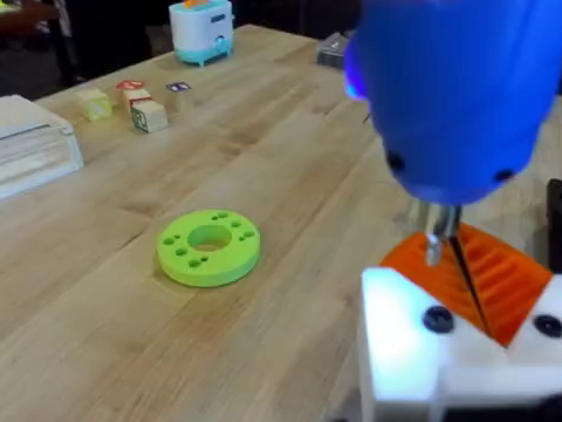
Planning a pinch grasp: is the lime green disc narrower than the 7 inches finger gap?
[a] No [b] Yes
[b]
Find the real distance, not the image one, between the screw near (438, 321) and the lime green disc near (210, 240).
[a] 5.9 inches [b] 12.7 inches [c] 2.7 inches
[b]
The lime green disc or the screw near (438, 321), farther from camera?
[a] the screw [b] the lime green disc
[b]
